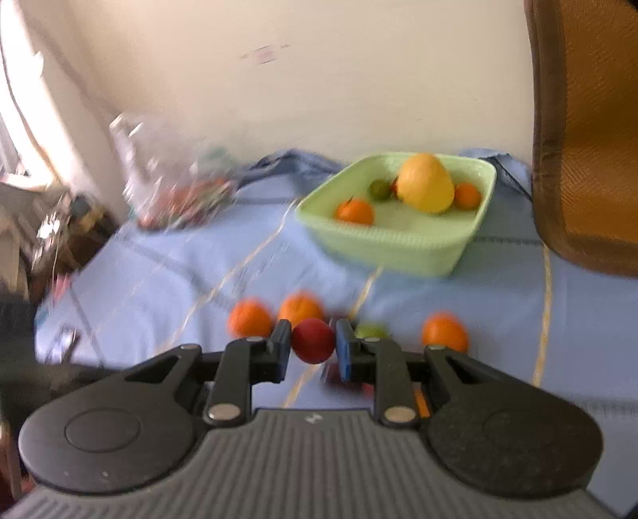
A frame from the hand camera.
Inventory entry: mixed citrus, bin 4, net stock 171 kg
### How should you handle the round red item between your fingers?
Grip it gently so it isn't bruised.

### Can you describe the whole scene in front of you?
My gripper is holding a round red item above a bed or table covered in blue cloth, with several orange fruits and a green one lying around it. Behind them is a pale green basket with a large yellow fruit and some smaller orange and green ones. A clear plastic bag sits to the left by the wall, and a brown woven-looking object stands on the right.

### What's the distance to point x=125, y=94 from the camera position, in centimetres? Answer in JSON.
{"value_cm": 53.6}

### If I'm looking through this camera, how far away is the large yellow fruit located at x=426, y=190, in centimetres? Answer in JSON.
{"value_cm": 27.0}

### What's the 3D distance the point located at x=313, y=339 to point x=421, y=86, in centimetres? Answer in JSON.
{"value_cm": 31.2}

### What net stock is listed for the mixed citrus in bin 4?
171 kg

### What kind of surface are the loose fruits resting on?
They are resting on a blue cloth with yellowish lines across it.

